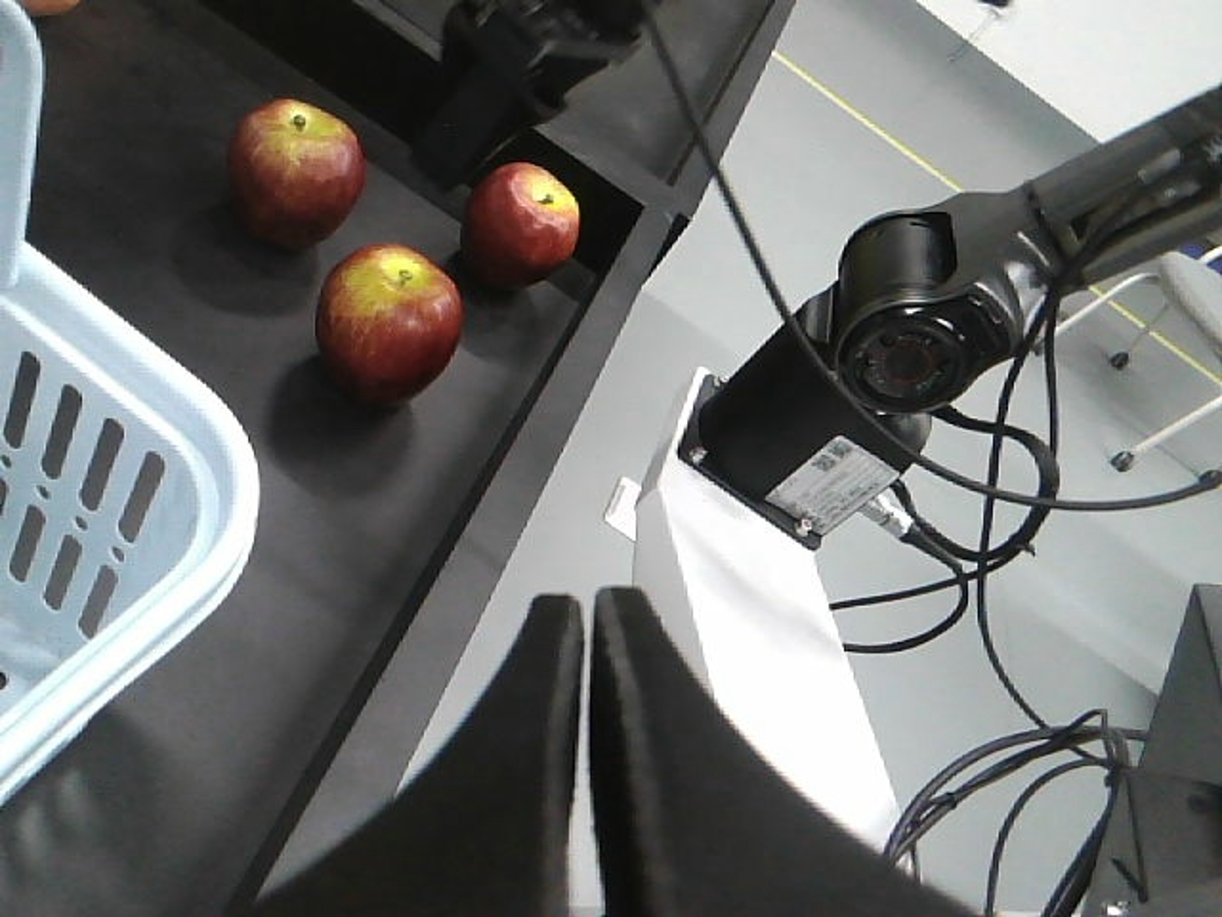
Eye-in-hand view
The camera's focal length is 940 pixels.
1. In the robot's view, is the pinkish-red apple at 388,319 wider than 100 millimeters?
No.
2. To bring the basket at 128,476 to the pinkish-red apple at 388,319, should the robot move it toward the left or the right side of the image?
Right.
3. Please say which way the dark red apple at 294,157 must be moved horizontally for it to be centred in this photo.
Right.
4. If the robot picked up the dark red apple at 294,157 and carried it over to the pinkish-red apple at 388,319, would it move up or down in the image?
Down.
